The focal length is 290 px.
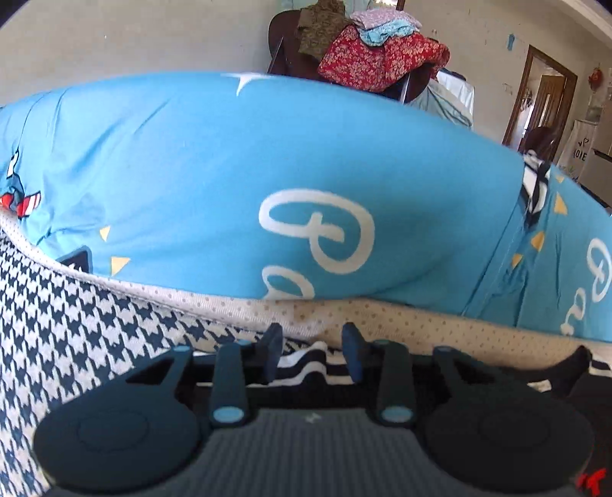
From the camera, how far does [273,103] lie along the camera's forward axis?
18.2 centimetres

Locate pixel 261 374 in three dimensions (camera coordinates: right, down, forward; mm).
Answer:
(-17, 37, 90)

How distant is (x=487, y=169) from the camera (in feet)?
0.602

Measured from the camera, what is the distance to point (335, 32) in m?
0.801

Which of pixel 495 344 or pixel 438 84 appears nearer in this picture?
pixel 495 344

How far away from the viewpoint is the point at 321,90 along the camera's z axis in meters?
0.186

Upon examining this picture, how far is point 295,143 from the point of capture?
185 mm

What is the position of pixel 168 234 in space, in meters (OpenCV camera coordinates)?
(-0.109, -0.023, 0.196)

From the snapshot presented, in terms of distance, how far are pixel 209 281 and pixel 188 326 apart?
0.041 meters

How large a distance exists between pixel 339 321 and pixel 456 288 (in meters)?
0.100

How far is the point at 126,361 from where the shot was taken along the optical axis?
162 millimetres

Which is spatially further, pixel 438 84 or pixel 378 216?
pixel 438 84

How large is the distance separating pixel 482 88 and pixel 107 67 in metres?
3.871

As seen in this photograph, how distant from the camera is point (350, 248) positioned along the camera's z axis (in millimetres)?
195

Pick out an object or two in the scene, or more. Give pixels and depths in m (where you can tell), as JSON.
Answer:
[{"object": "houndstooth-patterned cover", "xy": [69, 325]}, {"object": "large blue duvet", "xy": [267, 184], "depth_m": 0.190}]

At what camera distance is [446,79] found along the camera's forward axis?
43.24 inches

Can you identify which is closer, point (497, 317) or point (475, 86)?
point (497, 317)

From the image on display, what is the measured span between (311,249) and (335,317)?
0.053m
